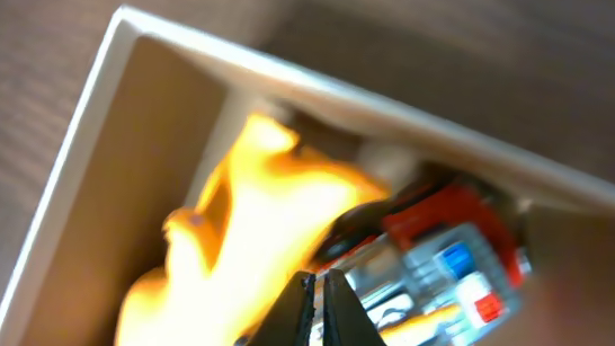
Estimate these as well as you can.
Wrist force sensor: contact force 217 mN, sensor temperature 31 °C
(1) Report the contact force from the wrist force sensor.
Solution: 217 mN
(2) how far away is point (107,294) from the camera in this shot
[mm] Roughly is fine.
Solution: Approx. 187 millimetres
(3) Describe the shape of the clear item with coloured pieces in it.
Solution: It looks roughly rectangular with rounded corners.
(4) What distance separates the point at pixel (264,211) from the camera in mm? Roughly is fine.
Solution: Approx. 149 millimetres
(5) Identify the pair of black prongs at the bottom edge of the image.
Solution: the gripper's fingers
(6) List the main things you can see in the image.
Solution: box, yellow-orange item, clear case with colourful contents, red item, black gripper
